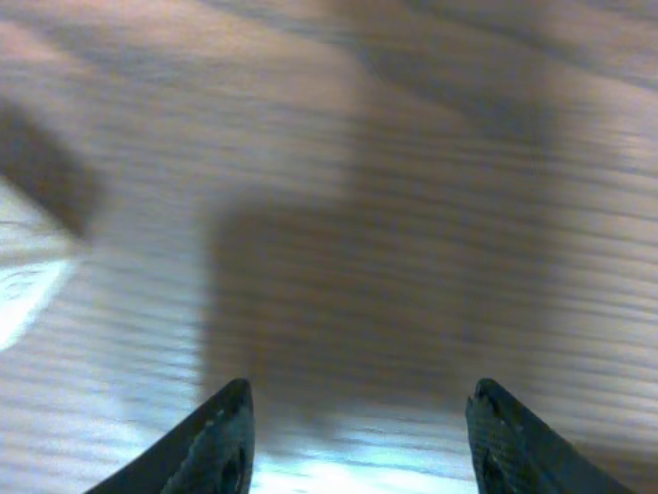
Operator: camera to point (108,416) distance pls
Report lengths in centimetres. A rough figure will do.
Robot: 10
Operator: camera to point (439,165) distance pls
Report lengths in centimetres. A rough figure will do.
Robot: 10
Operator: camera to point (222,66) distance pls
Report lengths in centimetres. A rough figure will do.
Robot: 10
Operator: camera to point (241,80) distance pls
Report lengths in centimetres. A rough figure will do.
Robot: 10
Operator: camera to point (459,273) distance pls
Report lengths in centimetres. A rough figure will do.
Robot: 10
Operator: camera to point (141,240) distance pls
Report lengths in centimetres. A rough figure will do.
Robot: 10
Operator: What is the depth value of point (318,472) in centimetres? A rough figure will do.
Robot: 10
